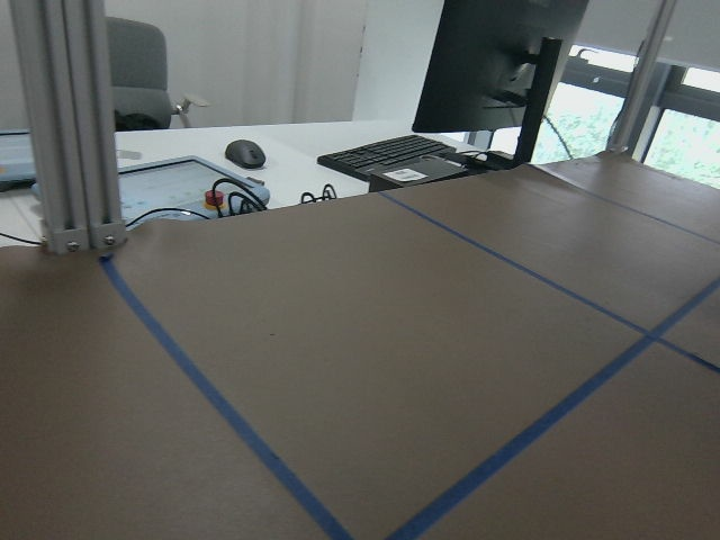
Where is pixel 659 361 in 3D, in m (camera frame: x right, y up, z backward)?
(0.279, -0.083, -0.485)

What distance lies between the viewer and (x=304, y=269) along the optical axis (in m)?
0.53

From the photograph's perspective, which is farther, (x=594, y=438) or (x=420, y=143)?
(x=420, y=143)

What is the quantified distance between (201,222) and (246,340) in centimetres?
22.2

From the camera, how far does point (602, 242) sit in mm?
730

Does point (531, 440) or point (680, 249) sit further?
point (680, 249)

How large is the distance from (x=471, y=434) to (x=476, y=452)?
0.02 metres

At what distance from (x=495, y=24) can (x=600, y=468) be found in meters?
0.85

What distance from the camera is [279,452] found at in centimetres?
32.4

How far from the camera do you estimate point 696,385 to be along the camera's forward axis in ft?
1.51

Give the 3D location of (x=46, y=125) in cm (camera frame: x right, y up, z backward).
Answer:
(-25.9, 12.2, -43.1)

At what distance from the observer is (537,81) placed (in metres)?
1.05

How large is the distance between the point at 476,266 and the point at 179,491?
409mm

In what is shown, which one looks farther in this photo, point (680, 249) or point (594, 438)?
point (680, 249)

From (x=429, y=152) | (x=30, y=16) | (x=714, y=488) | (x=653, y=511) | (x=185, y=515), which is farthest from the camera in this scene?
(x=429, y=152)

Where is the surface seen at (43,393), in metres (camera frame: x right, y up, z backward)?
(-0.204, -0.078, -0.336)

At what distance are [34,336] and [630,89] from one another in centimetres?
123.2

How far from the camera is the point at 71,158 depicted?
45.6 cm

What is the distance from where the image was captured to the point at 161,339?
1.318 feet

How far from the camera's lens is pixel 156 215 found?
756mm

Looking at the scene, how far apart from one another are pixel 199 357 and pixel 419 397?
16.7 centimetres

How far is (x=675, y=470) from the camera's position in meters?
0.36

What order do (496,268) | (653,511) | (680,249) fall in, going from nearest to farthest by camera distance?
(653,511) → (496,268) → (680,249)
